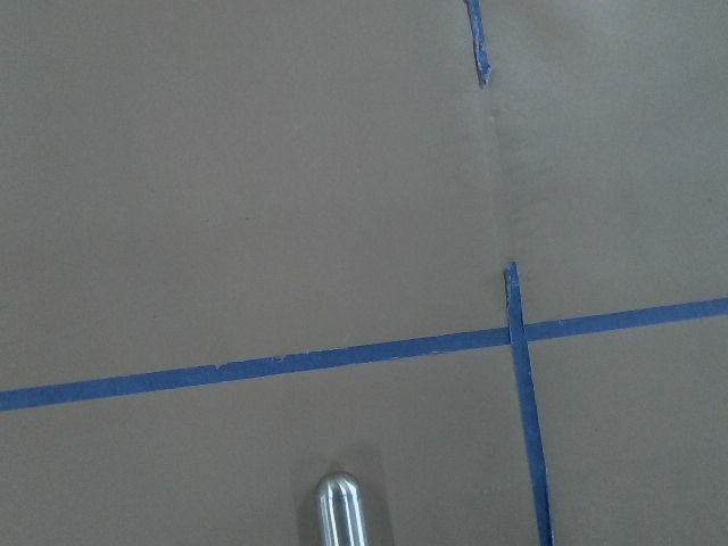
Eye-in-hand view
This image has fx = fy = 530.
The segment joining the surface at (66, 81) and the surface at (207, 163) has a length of 9 cm.
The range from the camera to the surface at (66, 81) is 29 cm.
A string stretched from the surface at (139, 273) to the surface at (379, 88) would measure 17 cm.
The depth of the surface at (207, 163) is 29 cm.
